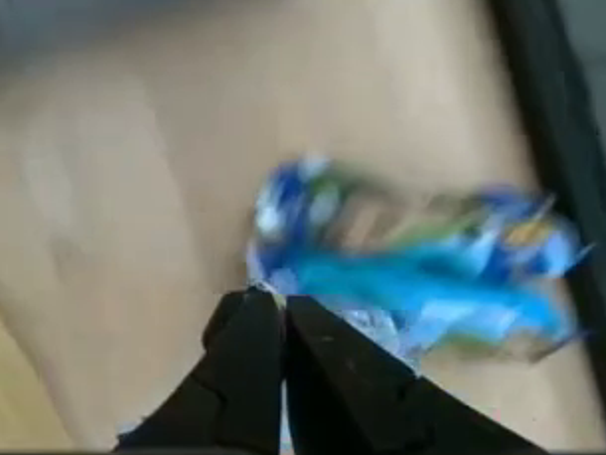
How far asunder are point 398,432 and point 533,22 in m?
0.265

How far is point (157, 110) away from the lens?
0.215 meters

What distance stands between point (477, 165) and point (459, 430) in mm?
233

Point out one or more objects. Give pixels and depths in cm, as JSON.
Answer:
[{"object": "shiny blue-and-white granola bar", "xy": [414, 265], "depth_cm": 23.1}]

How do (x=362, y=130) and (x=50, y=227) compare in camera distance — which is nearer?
(x=50, y=227)

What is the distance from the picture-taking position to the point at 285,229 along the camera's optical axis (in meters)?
0.224

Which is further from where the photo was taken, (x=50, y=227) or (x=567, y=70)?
(x=567, y=70)

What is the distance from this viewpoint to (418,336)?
239 mm

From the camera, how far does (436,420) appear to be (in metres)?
0.066

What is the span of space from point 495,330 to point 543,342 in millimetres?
24

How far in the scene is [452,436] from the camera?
0.063 m

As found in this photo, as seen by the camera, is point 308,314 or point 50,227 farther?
point 50,227

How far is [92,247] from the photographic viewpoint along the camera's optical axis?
20.2 cm

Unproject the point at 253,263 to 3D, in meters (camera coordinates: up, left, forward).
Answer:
(-0.012, 0.018, 0.223)

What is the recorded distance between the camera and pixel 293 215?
225 mm

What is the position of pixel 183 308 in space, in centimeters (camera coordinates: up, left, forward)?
(-2.8, 4.1, 21.7)

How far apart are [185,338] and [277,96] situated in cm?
9.4

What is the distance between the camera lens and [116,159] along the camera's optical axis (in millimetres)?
207
